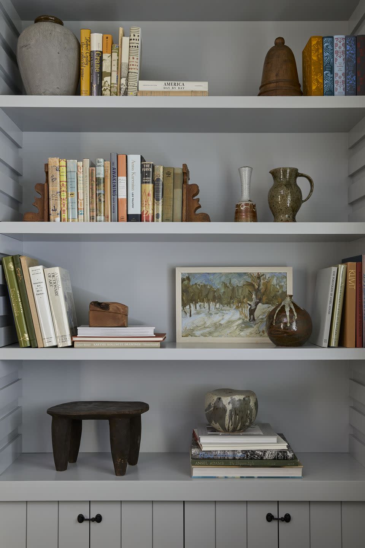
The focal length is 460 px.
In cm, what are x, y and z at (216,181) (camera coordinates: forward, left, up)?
(183, -13, 37)

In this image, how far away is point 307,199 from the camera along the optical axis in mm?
1684

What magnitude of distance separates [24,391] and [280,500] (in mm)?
1022

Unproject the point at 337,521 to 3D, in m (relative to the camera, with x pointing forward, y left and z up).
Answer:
(1.50, -0.50, -0.80)

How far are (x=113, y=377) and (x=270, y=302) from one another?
68 cm

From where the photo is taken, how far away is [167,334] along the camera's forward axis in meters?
1.82

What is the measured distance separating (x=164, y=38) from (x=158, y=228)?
84 centimetres

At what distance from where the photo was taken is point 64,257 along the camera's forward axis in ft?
5.98

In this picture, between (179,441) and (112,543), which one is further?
(179,441)

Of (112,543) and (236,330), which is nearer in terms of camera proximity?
(112,543)

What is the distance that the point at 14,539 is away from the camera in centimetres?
152

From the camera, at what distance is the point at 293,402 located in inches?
71.0

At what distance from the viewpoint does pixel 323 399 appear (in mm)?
1802

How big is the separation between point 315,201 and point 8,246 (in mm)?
1172

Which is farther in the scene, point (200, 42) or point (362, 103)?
point (200, 42)

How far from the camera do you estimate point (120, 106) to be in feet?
5.10

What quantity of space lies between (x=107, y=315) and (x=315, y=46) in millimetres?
1165

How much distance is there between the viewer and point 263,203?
6.00 ft

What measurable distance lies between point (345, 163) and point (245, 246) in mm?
515

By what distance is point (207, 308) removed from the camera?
70.6 inches

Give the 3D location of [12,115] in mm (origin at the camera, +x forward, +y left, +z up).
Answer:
(1636, 600, 560)
